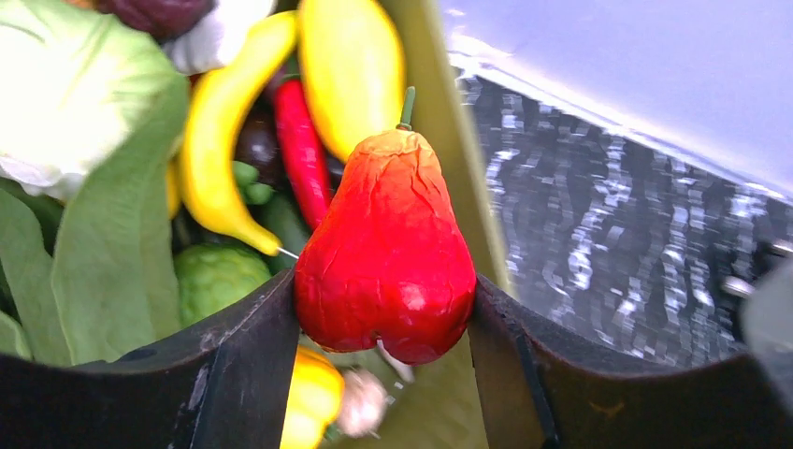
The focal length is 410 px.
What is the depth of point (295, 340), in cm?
13.4
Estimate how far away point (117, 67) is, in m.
0.17
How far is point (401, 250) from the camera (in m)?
0.12
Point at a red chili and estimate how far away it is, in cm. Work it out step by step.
Location: (301, 150)
Endpoints: (283, 160), (323, 149)
Span in the image = √((323 - 283)² + (160 - 149)²) = 41 px
Actual span ≈ 2.7 cm
Distance from the camera = focal length × actual span / span in the image = 410 × 2.7 / 41 = 27.0 cm
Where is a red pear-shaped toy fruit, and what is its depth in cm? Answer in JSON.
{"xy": [388, 243], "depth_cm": 11.6}
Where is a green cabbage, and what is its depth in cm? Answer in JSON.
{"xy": [84, 112], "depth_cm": 16.4}
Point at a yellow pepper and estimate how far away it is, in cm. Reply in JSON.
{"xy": [220, 140], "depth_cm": 24.1}
